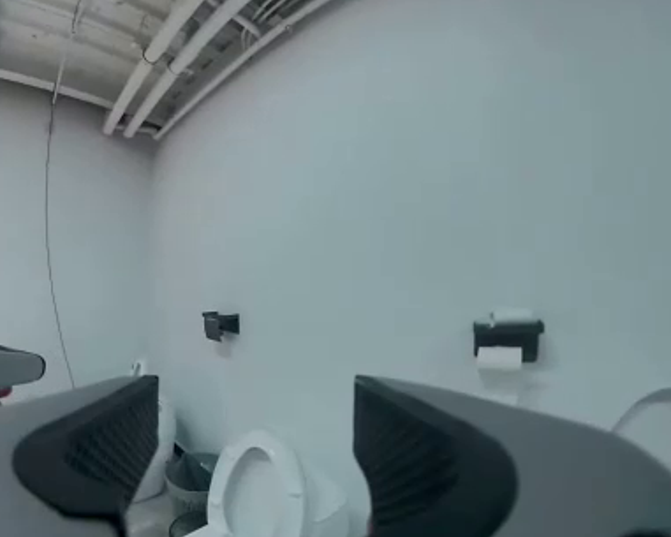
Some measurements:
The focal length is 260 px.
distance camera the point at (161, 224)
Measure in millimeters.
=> 1667 millimeters.
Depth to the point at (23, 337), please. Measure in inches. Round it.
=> 37 inches.
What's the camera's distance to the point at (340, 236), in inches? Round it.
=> 37 inches.
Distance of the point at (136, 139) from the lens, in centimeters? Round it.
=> 172 centimeters.
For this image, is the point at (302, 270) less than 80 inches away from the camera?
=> Yes.
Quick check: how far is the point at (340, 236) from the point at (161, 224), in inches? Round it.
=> 59 inches.
